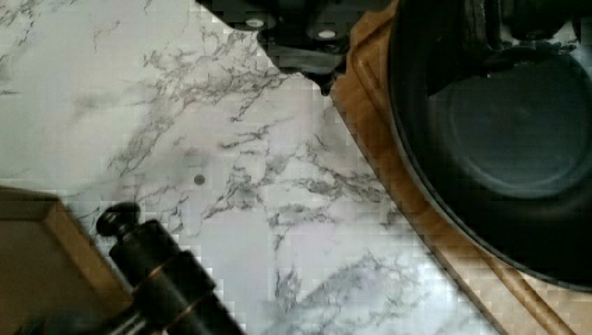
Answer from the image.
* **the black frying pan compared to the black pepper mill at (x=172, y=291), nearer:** the black pepper mill
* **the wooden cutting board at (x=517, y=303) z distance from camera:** 9 inches
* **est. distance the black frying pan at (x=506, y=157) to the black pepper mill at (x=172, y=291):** 7 inches
